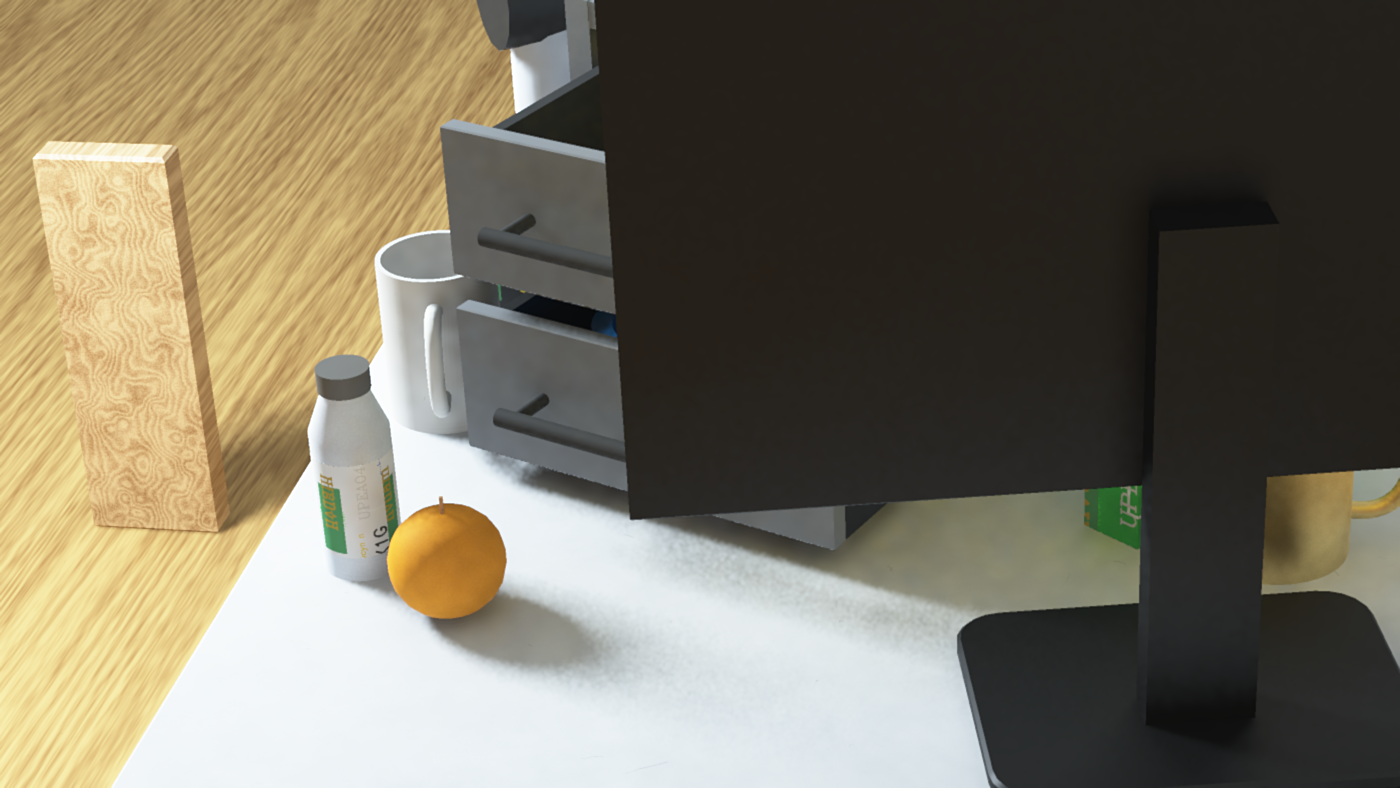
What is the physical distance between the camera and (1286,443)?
1408 millimetres

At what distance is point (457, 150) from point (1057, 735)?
474 millimetres

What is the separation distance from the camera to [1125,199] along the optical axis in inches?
52.88

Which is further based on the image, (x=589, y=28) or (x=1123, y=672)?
(x=589, y=28)

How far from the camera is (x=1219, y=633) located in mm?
1425

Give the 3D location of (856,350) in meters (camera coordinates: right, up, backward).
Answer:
(0.074, 0.020, -1.372)

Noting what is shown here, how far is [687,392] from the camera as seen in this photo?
4.521 feet

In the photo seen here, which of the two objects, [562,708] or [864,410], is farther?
[562,708]

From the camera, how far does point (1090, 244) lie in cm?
135.3

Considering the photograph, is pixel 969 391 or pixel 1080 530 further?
pixel 1080 530

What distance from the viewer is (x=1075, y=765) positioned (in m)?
1.42

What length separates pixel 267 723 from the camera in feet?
4.94

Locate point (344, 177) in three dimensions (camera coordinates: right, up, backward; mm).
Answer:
(-494, 301, -4048)

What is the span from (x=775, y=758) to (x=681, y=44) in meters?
0.38

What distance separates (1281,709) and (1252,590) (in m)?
0.08

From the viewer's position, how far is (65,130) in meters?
4.25

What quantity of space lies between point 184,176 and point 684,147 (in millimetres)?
2856

